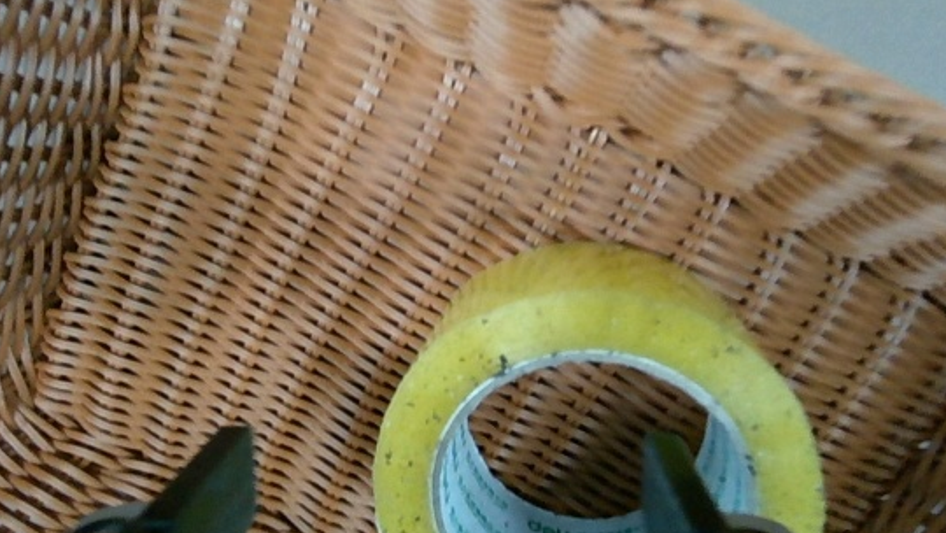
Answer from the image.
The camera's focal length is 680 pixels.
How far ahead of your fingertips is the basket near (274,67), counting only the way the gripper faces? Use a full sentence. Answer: Moving straight along its axis, the tool tip reaches the level of the basket near (274,67) after 0.06 m.
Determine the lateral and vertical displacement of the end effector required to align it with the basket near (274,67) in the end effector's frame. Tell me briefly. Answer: It's 0.06 m left and 0.10 m up.
